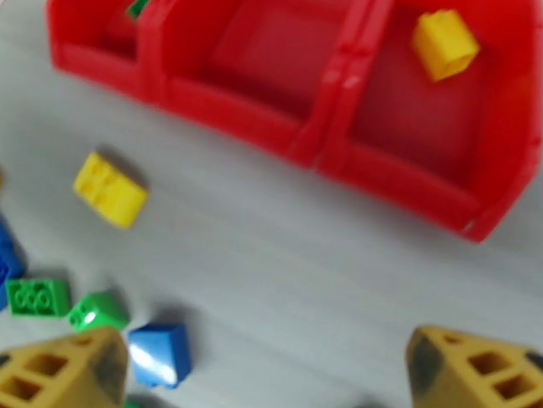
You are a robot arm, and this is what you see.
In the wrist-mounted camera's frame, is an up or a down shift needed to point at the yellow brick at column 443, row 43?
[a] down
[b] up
b

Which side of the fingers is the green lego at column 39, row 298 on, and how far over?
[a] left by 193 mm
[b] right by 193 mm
a

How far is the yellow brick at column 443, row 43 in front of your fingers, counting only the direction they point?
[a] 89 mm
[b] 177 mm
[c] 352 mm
b

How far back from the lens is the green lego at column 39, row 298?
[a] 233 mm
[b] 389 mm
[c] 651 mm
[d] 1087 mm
a

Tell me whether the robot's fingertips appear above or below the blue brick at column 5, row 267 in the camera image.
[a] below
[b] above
a

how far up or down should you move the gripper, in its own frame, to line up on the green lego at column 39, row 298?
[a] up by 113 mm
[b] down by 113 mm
b

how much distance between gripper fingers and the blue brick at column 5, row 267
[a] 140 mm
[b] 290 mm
b

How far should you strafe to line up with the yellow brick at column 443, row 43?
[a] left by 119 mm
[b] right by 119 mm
b

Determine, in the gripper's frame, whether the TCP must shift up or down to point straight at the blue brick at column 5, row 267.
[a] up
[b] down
b

